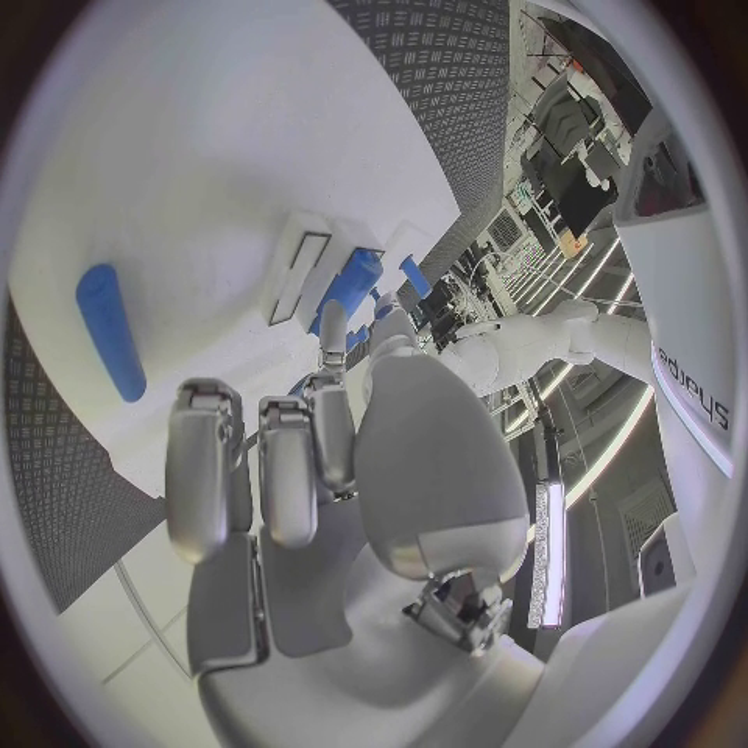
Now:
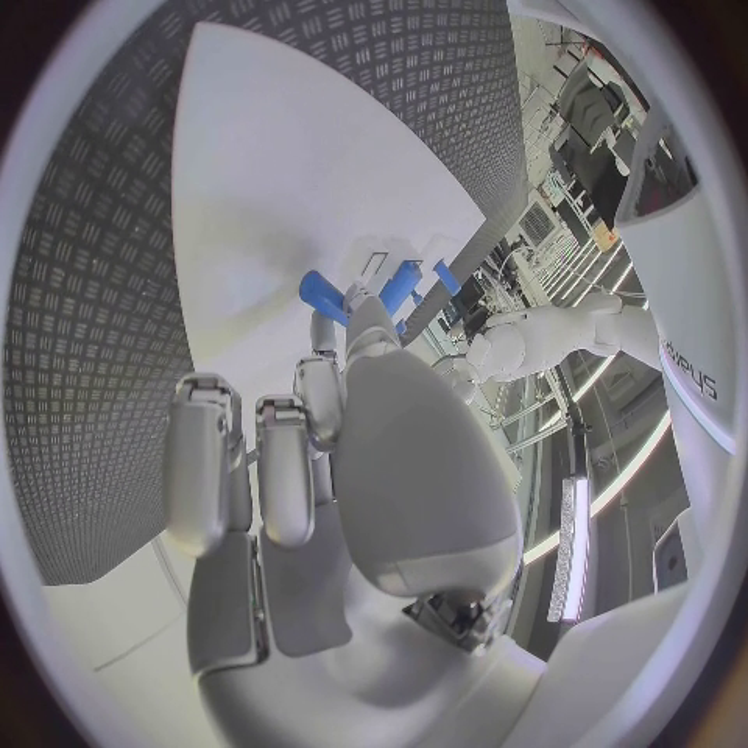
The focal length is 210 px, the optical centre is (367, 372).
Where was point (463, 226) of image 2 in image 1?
[437, 219]
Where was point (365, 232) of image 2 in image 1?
[298, 204]
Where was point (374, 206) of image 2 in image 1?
[311, 162]
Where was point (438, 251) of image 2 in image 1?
[405, 244]
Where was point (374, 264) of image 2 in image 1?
[312, 248]
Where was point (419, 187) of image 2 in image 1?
[382, 147]
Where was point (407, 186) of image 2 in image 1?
[363, 139]
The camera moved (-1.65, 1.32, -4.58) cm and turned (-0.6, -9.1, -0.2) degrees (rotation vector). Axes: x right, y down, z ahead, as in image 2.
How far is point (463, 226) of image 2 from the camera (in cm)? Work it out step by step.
Match in image 1: (437, 219)
Lens distortion: too large to triangulate
Depth by eye ≈ 23.7 cm
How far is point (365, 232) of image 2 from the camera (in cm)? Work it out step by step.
Match in image 1: (298, 204)
Lens distortion: too large to triangulate
Depth by eye ≈ 13.0 cm
